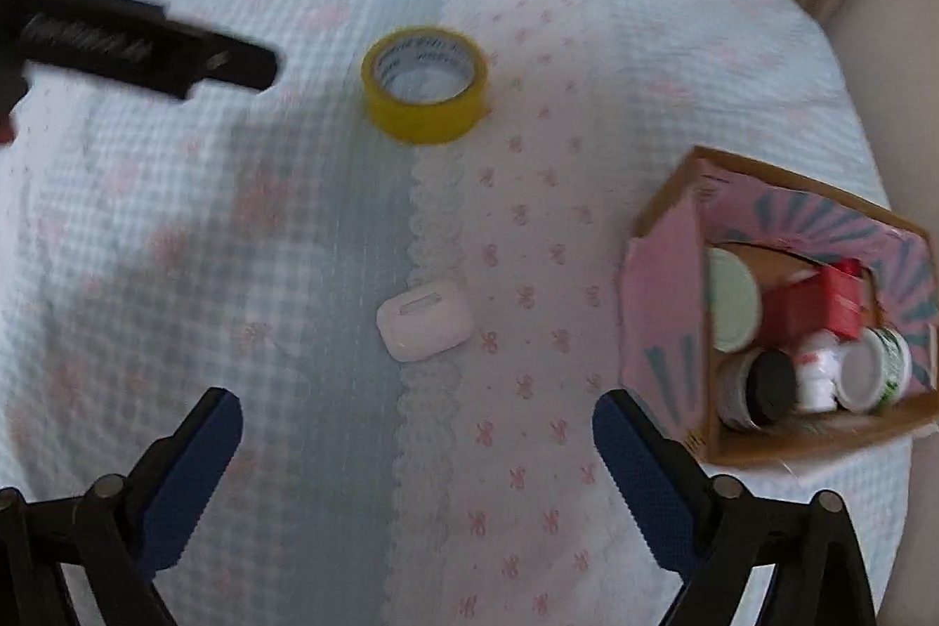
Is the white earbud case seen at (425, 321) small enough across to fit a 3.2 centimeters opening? No.
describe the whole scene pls A wrist camera looks down at a pale blue and pink patterned cloth with a roll of yellow tape and a small white rounded case lying on it. On the right is an open cardboard box with a pink and teal lining, holding small containers and a red item. Two gripper fingers with blue pads show at the bottom, and a blurry black object pokes in at the top left.
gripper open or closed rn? The gripper is open, with its two fingers spread well apart.
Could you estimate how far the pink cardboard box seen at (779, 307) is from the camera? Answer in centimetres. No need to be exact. 25 centimeters.
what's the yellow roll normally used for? Sticking or sealing things
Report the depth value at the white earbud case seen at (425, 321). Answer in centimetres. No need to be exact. Roughly 28 centimeters.
